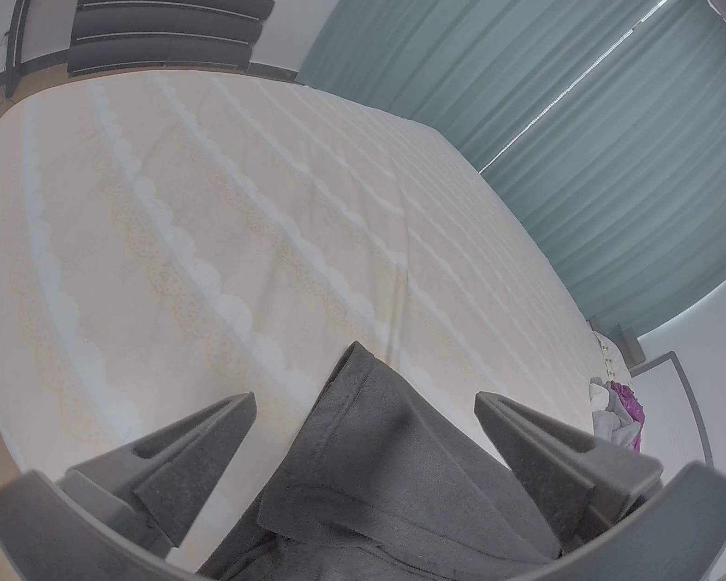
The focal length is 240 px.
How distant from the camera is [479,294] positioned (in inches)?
12.52

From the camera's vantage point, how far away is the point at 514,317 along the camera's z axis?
1.175 feet

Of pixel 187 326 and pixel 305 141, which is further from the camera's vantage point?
pixel 305 141

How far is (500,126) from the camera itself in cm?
109.5

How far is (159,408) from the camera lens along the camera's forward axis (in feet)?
0.270

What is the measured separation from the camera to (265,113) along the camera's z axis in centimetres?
25.0

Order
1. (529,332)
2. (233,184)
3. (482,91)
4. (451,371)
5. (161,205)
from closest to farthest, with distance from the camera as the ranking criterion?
(161,205) → (233,184) → (451,371) → (529,332) → (482,91)

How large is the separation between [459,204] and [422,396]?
44.8cm

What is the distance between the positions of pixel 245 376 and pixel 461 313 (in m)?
0.232

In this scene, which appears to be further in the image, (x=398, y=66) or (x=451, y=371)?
(x=398, y=66)

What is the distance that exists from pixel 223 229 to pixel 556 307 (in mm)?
857

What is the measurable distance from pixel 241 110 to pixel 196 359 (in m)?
0.283

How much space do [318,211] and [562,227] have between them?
1.628 m

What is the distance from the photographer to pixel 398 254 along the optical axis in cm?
24.6

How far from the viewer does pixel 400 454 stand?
12.7cm

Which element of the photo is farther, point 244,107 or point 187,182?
point 244,107

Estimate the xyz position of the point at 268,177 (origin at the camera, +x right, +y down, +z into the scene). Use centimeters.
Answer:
(-8.5, -10.1, 19.4)

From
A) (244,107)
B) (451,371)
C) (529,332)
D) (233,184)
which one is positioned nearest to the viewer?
(233,184)

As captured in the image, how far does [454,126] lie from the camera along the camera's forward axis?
1233 millimetres

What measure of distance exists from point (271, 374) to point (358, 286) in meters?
0.097

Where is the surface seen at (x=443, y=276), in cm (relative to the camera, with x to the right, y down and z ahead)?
(9.8, -1.7, 28.1)

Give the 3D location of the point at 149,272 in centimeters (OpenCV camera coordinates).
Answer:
(-11.7, -0.9, 10.4)

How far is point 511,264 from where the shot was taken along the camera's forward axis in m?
0.506
